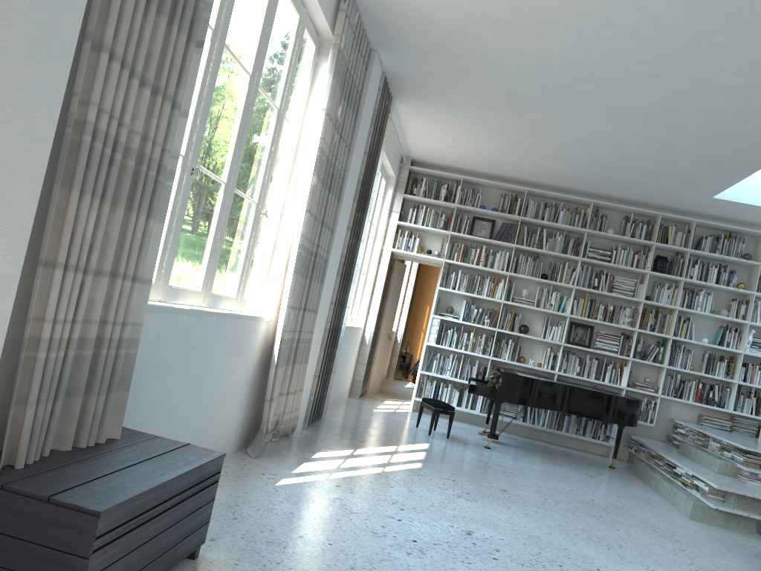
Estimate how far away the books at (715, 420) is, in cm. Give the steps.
Edges: (696, 420), (731, 421)
Physical size ≈ 42.3 cm
Size in pixels = √((731 − 696)² + (421 − 420)²) = 35 px
Focal length ≈ 660 px
Depth = focal length × physical size / size in pixels = 660 × 42.3 / 35 = 797.7 cm
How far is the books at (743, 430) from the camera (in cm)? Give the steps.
Edges: (731, 430), (757, 429)
Physical size ≈ 32.1 cm
Size in pixels = √((757 − 731)² + (430 − 429)²) = 26 px
Depth = focal length × physical size / size in pixels = 660 × 32.1 / 26 = 814.8 cm
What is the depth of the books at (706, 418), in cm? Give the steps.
Edges: (697, 417), (730, 423)
Physical size ≈ 40.9 cm
Size in pixels = √((730 − 697)² + (423 − 417)²) = 34 px
Depth = focal length × physical size / size in pixels = 660 × 40.9 / 34 = 793.9 cm
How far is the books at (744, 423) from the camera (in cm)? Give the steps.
Edges: (732, 421), (758, 424)
Physical size ≈ 32.9 cm
Size in pixels = √((758 − 732)² + (424 − 421)²) = 26 px
Depth = focal length × physical size / size in pixels = 660 × 32.9 / 26 = 835.2 cm
